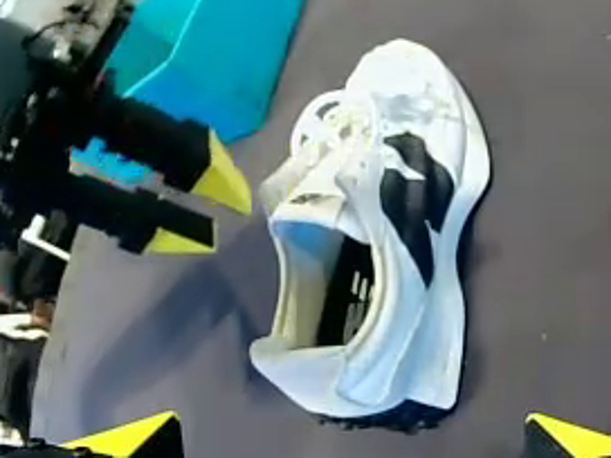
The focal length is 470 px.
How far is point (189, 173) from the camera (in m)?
0.191
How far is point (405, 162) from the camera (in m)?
0.285
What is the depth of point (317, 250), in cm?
30.5
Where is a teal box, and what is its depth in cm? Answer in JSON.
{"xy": [201, 52], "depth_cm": 45.3}
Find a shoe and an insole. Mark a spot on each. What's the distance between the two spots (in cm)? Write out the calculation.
Shoe: pixel (376, 191), depth ≈ 25.5 cm
Insole: pixel (351, 284), depth ≈ 30.7 cm
Difference across the image ≈ 5.5 cm
Depth difference = 30.7 − 25.5 = 5.2 cm
Straight-line distance = √(difference across the image² + depth difference²) = √(5.5² + 5.2²) = 7.6 cm
